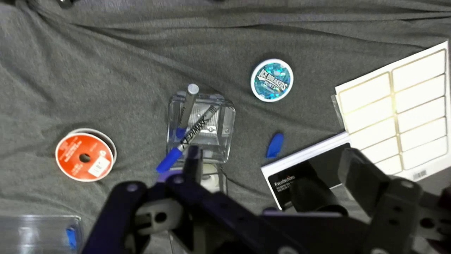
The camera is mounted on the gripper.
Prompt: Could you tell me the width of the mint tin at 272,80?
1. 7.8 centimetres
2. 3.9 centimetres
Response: 1

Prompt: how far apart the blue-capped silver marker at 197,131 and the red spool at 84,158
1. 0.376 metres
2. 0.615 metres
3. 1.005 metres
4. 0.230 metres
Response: 4

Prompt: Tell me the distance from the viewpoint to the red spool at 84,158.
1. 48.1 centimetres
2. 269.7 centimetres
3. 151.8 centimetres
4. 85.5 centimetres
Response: 1

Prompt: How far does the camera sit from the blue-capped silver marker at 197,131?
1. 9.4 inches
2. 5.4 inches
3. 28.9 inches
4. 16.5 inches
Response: 4

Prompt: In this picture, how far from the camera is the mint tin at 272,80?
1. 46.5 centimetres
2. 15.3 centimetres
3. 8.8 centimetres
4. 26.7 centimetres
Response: 1

